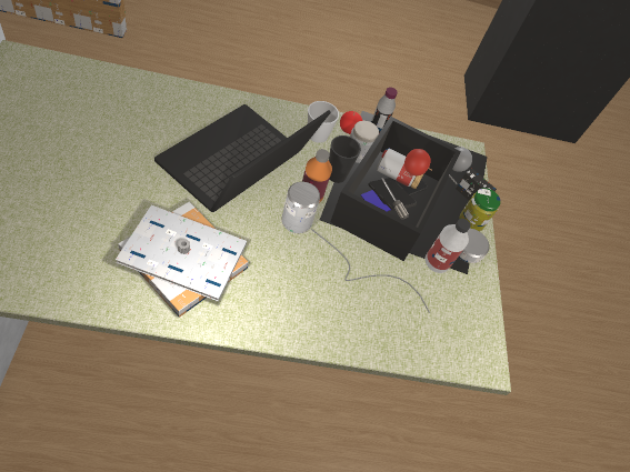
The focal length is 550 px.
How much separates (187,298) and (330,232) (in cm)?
37.7

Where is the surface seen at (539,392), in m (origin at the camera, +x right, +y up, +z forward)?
(0.908, -0.632, 2.212)

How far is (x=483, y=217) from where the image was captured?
133.9 centimetres

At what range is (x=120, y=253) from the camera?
114.3 centimetres

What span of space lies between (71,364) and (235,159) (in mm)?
1077

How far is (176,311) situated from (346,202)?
17.24 inches

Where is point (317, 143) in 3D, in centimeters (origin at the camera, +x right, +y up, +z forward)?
(0.7, 24.7, 147.2)

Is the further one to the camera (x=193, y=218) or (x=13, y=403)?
(x=13, y=403)

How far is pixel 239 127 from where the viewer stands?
4.716 ft

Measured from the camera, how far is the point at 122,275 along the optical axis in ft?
3.82

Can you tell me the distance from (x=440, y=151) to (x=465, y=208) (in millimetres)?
157

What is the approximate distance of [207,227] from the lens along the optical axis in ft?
3.99

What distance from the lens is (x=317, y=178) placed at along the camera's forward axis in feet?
4.18

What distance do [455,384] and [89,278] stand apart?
796 millimetres

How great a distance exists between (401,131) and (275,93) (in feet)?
5.27

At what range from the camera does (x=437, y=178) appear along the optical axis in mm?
1465

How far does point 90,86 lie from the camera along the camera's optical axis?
143.8cm

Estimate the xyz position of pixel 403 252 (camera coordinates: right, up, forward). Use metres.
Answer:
(0.208, -0.038, 1.286)

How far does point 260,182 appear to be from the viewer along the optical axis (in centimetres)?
136.5
